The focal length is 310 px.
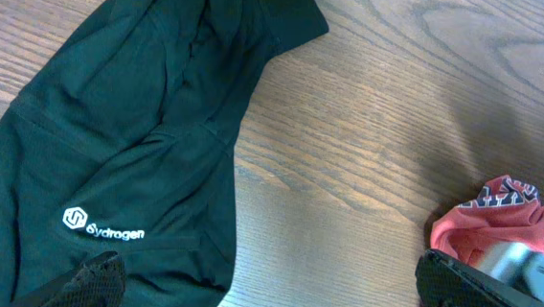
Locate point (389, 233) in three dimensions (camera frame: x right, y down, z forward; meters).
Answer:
(0.137, 0.093, 0.361)

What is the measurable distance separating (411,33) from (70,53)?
37.5cm

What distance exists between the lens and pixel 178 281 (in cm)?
31.4

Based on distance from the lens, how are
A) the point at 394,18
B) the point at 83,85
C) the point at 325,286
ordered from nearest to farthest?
the point at 83,85 → the point at 325,286 → the point at 394,18

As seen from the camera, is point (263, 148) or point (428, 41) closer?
point (263, 148)

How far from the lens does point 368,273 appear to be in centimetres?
35.4

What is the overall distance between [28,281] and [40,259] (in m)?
0.023

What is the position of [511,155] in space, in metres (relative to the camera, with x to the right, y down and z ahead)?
(0.306, 0.003, 0.392)

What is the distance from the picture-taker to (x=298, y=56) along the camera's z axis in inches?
13.93

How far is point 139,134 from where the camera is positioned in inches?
11.68

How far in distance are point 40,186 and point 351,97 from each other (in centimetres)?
33.9

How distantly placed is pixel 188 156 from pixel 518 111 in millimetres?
414

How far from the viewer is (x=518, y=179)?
392 millimetres

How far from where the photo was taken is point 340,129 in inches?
14.07

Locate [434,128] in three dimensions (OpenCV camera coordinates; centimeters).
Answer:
(19.7, -3.1, 37.6)

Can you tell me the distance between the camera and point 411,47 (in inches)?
14.83

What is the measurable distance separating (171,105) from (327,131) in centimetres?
17.0

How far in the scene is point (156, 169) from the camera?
0.297 metres

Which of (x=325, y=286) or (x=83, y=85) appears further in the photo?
(x=325, y=286)

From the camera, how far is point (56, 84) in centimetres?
29.6

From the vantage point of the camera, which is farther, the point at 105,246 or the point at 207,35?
the point at 207,35

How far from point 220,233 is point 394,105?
9.76 inches

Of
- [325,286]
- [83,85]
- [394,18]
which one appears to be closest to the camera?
[83,85]
